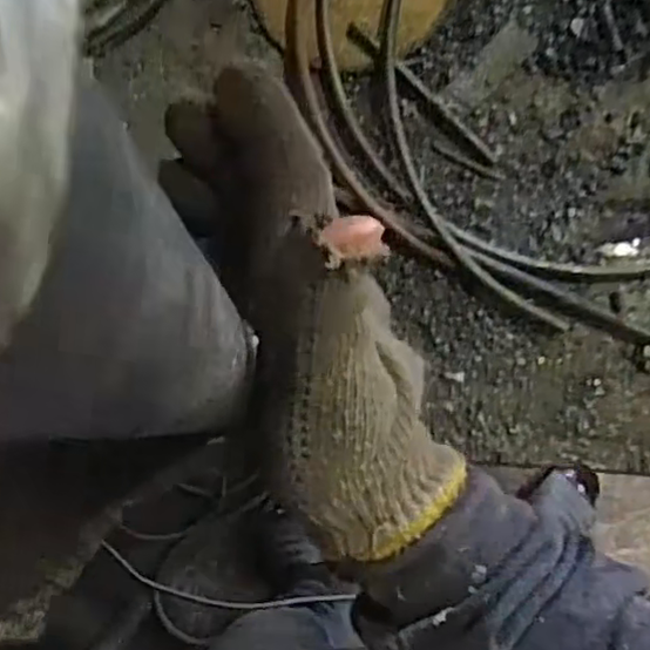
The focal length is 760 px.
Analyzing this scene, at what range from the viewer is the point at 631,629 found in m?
0.257

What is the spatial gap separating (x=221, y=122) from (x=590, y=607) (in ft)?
0.679

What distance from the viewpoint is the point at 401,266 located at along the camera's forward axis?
34.7 centimetres

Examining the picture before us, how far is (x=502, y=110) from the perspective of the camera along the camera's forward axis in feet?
1.168

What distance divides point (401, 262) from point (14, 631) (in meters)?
0.224

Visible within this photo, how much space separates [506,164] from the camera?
1.160 ft

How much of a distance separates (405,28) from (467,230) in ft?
0.294

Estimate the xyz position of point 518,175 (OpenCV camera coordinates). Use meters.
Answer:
(0.080, -0.062, 0.353)

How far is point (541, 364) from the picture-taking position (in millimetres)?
344

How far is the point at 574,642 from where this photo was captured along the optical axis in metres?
0.250

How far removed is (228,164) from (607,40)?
18.0 cm

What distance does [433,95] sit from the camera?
0.352 m

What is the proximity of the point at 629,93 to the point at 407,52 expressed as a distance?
0.094 metres

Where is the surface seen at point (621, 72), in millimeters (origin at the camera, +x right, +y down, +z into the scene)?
(121, -103, 357)

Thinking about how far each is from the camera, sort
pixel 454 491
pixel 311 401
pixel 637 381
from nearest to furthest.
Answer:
pixel 311 401, pixel 454 491, pixel 637 381

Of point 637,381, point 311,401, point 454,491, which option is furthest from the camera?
point 637,381

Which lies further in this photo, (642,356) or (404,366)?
(642,356)

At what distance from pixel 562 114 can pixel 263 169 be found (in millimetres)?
151

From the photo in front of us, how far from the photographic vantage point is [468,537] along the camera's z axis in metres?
0.258

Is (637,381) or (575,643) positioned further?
(637,381)

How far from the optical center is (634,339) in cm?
34.1

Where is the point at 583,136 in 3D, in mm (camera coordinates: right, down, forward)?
(107, -77, 355)
